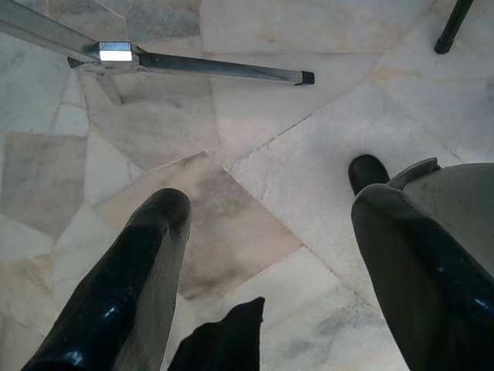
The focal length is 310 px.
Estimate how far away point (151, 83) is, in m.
0.655
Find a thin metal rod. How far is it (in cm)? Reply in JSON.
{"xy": [21, 22], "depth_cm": 25.5}
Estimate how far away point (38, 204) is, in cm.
78.6
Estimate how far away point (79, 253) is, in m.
0.781
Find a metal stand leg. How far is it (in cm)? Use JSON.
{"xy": [444, 42], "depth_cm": 52.5}
